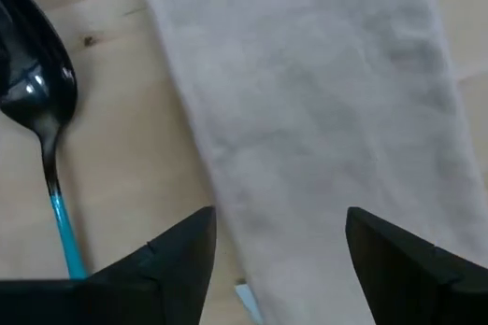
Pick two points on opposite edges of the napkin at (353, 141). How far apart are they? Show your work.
Physical size ≈ 12.9 cm
Opposite edges: (212, 182), (463, 110)
Size in the image = √((463 - 212)² + (182 - 110)²) = 261 px
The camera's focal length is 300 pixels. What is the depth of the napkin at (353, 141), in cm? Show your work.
Distance = focal length × physical size / size in the image = 300 × 12.9 / 261 = 14.8 cm
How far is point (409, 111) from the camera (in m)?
0.15
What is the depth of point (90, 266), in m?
0.15
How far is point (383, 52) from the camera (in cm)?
14.2
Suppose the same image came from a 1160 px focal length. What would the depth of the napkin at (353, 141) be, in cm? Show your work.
Distance = focal length × physical size / size in the image = 1160 × 12.9 / 261 = 57.3 cm
